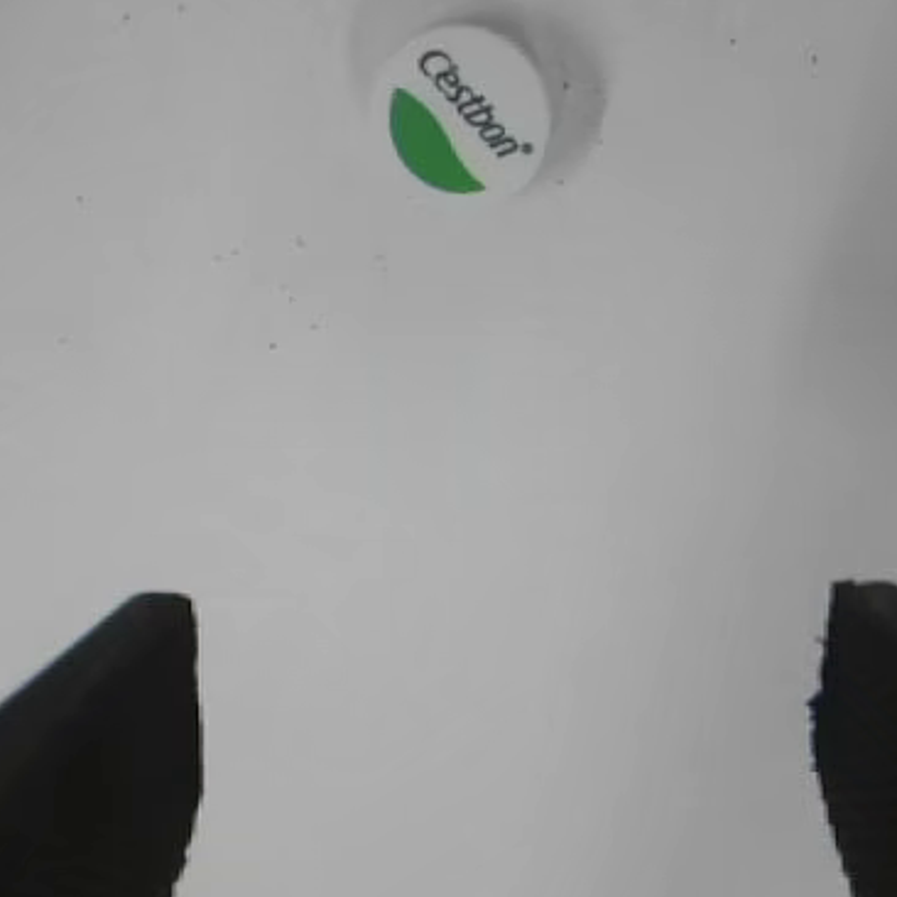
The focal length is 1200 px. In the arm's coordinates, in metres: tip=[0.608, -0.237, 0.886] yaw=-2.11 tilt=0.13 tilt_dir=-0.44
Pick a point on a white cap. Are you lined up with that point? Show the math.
White cap: at (461, 113)
Going straight down, the gripper lands at: (516, 399)
Gap right in the picture ≈ -0.009 m
Gap up in the picture ≈ 0.052 m
Picture right, in the arm's axes = (cos(yaw), sin(yaw)) = (cos(-2.11), sin(-2.11)) = (-0.513, -0.858)
Picture up, in the arm's axes = (-sin(yaw), cos(yaw)) = (0.858, -0.513)
Move = gap right × picture right + gap up × picture up = -0.009 × (-0.513, -0.858) + 0.052 × (0.858, -0.513) = (0.049, -0.019) m
New position = tip + move = (0.608, -0.237) + (0.049, -0.019) = (0.657, -0.256) m
Distance to move = √(0.049² + (-0.019)²) = 0.053 m
Lined up (within 0.02 m)? 0.053 ≥ 0.02, so no
